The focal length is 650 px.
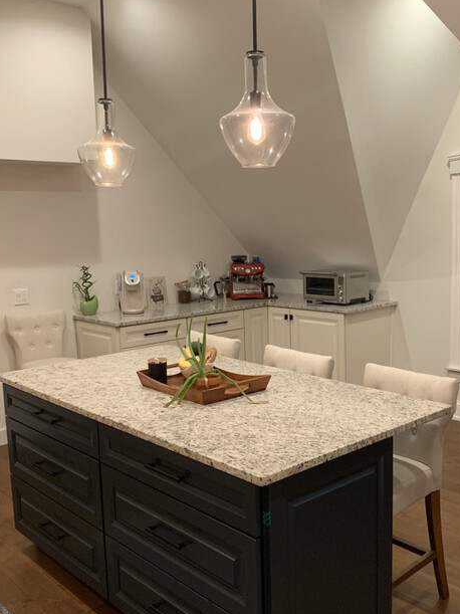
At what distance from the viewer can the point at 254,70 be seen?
2248 mm

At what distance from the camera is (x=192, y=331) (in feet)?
17.3

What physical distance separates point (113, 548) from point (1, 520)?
4.50ft

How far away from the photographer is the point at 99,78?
213 inches

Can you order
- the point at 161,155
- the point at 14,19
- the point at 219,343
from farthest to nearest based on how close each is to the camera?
the point at 161,155 > the point at 14,19 > the point at 219,343

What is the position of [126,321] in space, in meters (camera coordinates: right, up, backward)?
(-0.77, -0.11, -4.91)

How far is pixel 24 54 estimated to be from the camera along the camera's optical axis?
4.52 m

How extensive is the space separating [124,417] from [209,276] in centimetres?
376

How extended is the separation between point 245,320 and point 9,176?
216 cm

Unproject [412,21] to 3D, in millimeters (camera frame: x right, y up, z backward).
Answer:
(1099, 1716, -3943)

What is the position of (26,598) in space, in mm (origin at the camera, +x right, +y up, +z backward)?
(-870, -1249, -2807)

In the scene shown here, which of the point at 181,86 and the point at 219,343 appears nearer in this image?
the point at 219,343

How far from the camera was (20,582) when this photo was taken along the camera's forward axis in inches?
116

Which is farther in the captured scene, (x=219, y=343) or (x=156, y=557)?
(x=219, y=343)

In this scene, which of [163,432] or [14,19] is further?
[14,19]

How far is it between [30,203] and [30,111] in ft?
2.40

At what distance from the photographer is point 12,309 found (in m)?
4.97

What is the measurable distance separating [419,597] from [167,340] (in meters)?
2.96

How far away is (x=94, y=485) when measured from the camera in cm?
259

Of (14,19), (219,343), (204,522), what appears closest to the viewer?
(204,522)

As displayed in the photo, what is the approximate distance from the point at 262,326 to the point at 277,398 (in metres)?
3.16

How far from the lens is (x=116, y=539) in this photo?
2506 millimetres

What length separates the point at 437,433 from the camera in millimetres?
2588
